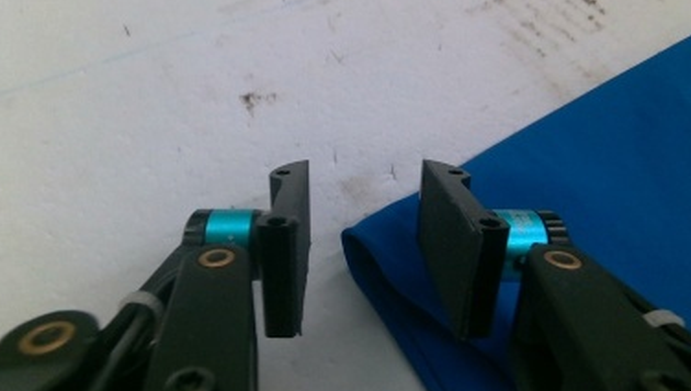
Question: Report the depth value at point [340, 109].
Answer: 151 mm

Question: How far off is the cloth at [603, 155] from whoever took this picture?
Answer: 155 mm

Question: Estimate how far from the lens point [660, 283] is.
Answer: 122 mm

Question: Camera distance of point [497, 344]?
Answer: 98 mm

Question: Depth reading at point [302, 261]?
Answer: 84 mm

Question: How far does the camera sit from point [453, 151]?
Answer: 150 mm

Question: Point [37, 11] is how far from the camera?
Answer: 150 mm

